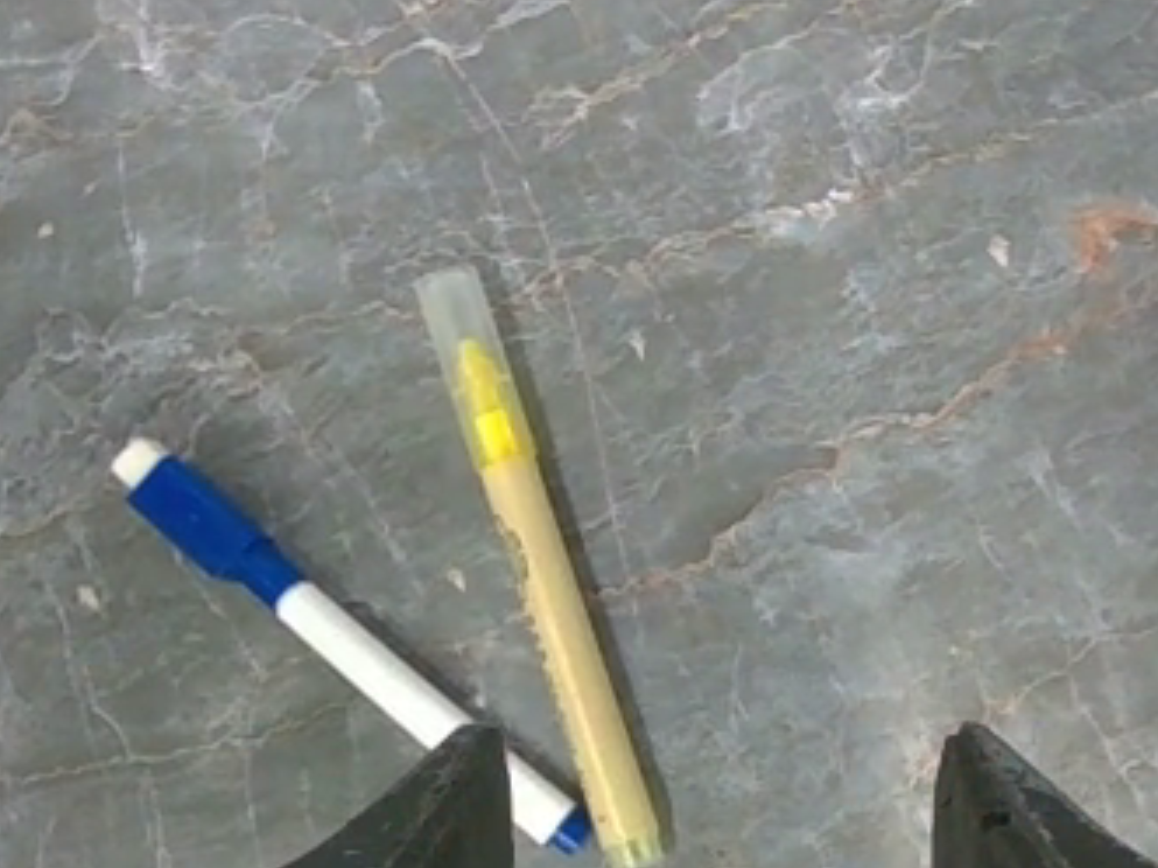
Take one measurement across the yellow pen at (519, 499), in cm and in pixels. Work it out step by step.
Physical span ≈ 11.9 cm
Edges: (444, 270), (641, 865)
Span in the image = √((641 - 444)² + (865 - 270)²) = 627 px
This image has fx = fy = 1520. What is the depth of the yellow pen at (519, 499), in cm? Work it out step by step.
Depth = focal length · physical span / span in the image = 1520 · 11.9 / 627 = 28.8 cm
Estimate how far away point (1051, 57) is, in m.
0.296
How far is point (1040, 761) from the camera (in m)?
0.288
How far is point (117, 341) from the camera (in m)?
0.298
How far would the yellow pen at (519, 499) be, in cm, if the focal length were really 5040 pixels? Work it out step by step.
Depth = focal length · physical span / span in the image = 5040 · 11.9 / 627 = 95.7 cm
